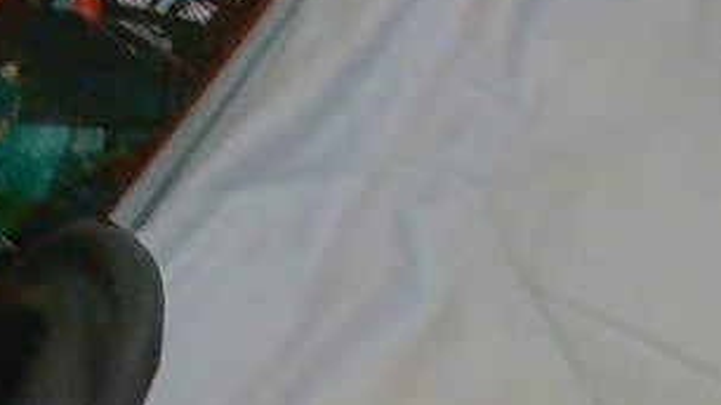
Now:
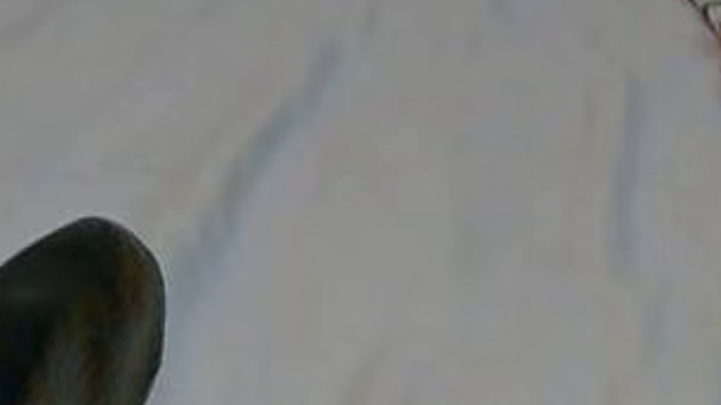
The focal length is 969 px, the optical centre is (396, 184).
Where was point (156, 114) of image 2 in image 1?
out of view
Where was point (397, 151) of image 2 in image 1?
out of view
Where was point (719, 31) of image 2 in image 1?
out of view
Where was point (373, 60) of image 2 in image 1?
out of view
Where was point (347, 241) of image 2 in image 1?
out of view
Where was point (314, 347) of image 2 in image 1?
out of view
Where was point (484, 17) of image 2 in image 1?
out of view
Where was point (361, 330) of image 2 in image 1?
out of view
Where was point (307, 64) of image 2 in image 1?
out of view
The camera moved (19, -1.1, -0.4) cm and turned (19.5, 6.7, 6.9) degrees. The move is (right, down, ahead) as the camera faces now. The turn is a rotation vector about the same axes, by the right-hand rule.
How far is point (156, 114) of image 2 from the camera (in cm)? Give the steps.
In image 1: out of view, so can't triangulate
Depth by eye ≈ 52.0 cm
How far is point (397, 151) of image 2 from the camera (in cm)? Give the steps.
In image 1: out of view, so can't triangulate
Depth by eye ≈ 49.9 cm
